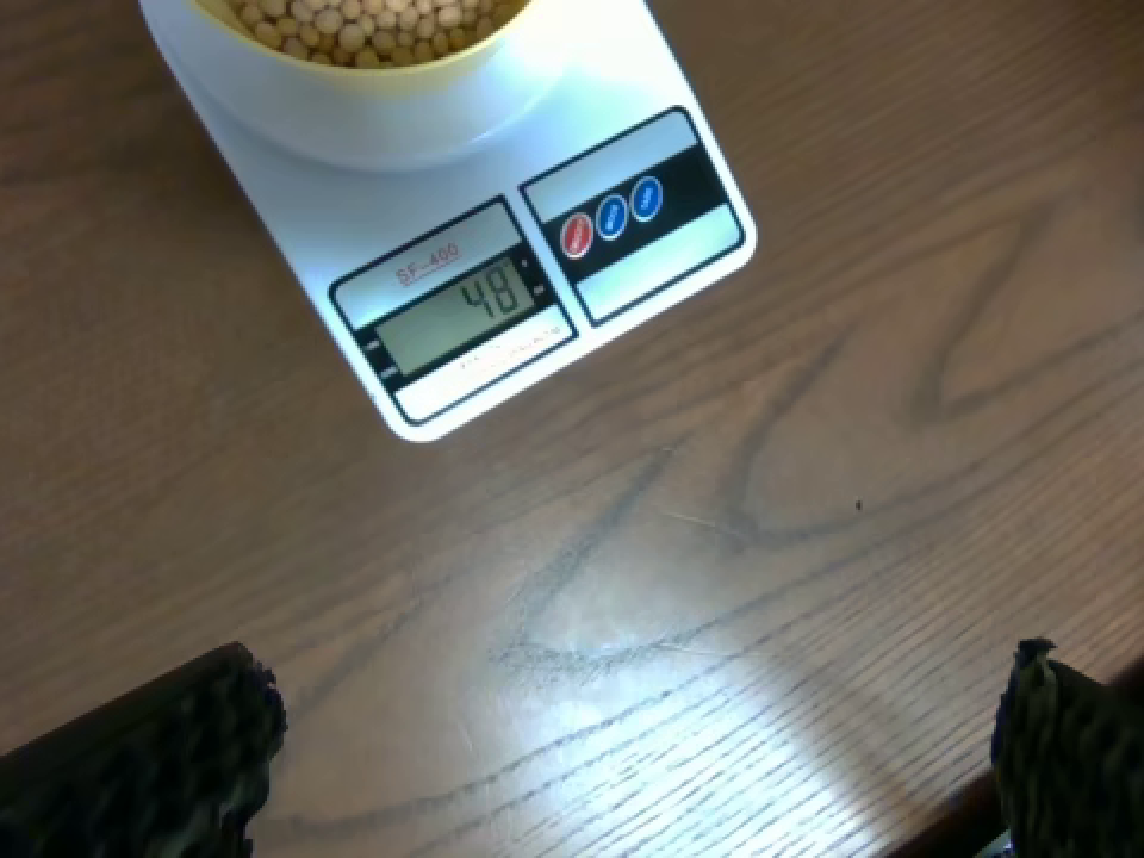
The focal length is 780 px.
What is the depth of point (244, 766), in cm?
9.2
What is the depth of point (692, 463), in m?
0.30
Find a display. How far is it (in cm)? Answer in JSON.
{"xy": [487, 299], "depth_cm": 27.1}
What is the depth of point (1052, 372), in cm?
33.5
